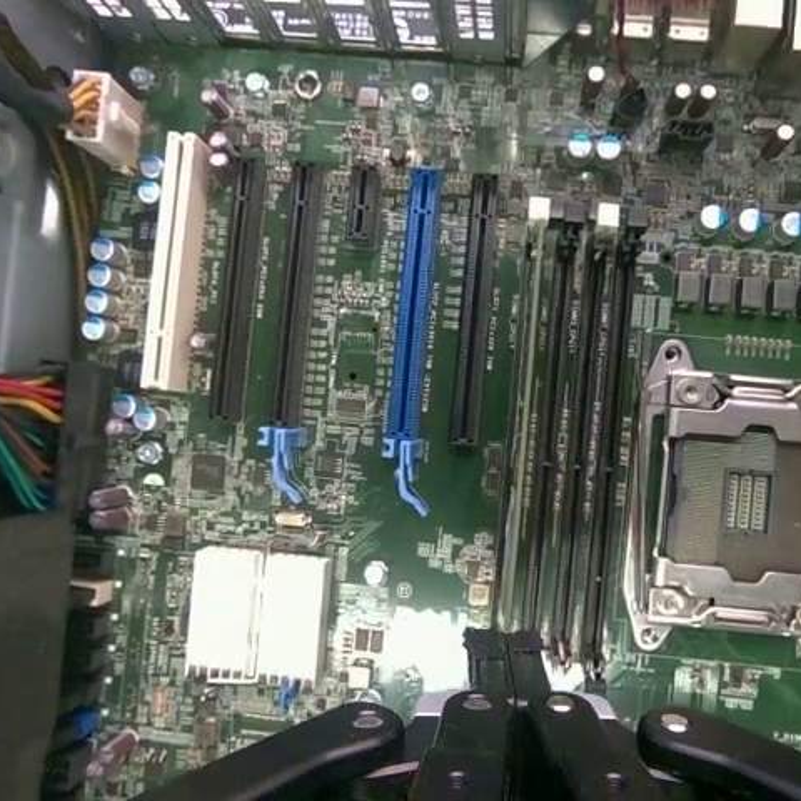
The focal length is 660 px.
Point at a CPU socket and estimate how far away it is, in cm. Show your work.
Position in the image: (750, 529)
Endpoints: (744, 630), (767, 379)
Span in the image = √((767 − 744)² + (630 − 379)²) = 252 px
True span ≈ 8.3 cm
Distance from the camera = focal length × true span ÷ span in the image = 660 × 8.3 ÷ 252 = 21.7 cm
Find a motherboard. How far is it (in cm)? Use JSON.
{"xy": [543, 337], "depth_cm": 22.4}
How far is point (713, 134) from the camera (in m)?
0.215
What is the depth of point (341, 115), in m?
0.231
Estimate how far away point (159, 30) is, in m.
0.227
